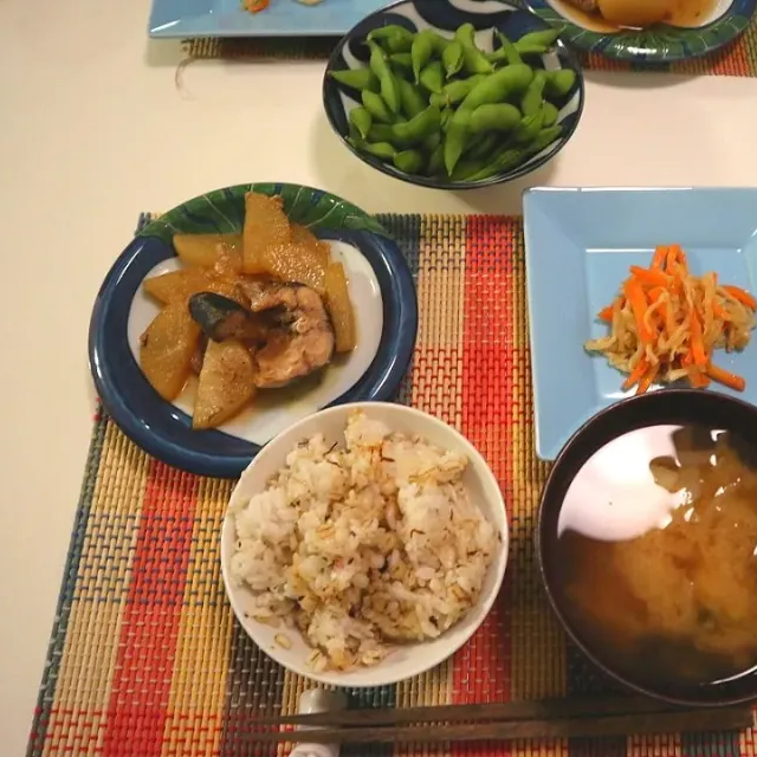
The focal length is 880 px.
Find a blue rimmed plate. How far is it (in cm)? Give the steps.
Location: (271, 406)
Edge pixels: (96, 387), (408, 271)
Size in the image = sqrt((408 - 96)^2 + (387 - 271)^2) = 333 px
True size ≈ 16.1 cm
Depth = focal length * true size / size in the image = 880 * 16.1 / 333 = 42.5 cm
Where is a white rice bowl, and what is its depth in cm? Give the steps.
Location: (363, 544)
Edge pixels: (247, 632), (481, 459)
Size in the image = sqrt((481 - 247)^2 + (632 - 459)^2) = 291 px
True size ≈ 11.8 cm
Depth = focal length * true size / size in the image = 880 * 11.8 / 291 = 35.7 cm
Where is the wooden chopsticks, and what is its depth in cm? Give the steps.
Location: (503, 723)
Edge pixels: (244, 733), (751, 716)
Size in the image = sqrt((751 - 244)^2 + (733 - 716)^2) = 507 px
True size ≈ 21.4 cm
Depth = focal length * true size / size in the image = 880 * 21.4 / 507 = 37.1 cm
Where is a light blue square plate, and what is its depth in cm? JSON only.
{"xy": [710, 241], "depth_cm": 48.1}
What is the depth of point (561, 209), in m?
0.47
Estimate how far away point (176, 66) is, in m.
0.54
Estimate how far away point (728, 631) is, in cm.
34.7
